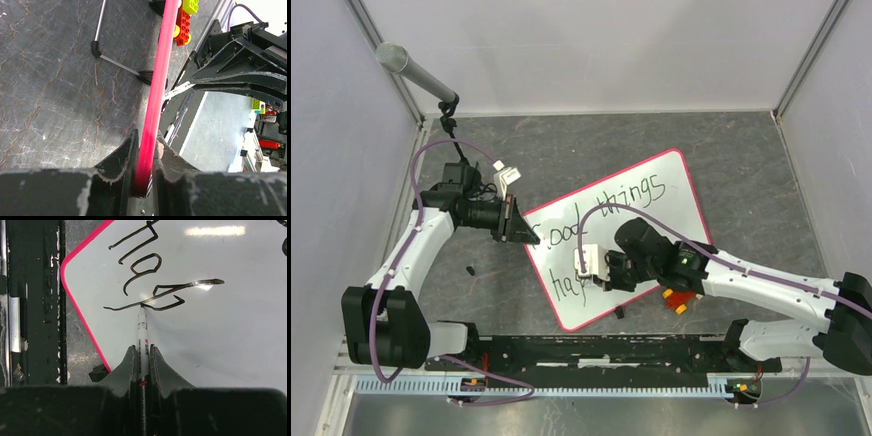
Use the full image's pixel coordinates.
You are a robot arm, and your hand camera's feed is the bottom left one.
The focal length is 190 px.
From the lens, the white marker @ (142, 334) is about 0.155 meters away.
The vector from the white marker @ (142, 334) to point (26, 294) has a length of 0.180 meters.
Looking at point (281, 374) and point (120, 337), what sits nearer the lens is point (281, 374).
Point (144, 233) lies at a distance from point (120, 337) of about 0.108 meters.
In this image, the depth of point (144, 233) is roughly 0.163 meters.
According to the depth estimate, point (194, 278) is 0.156 meters from the camera.
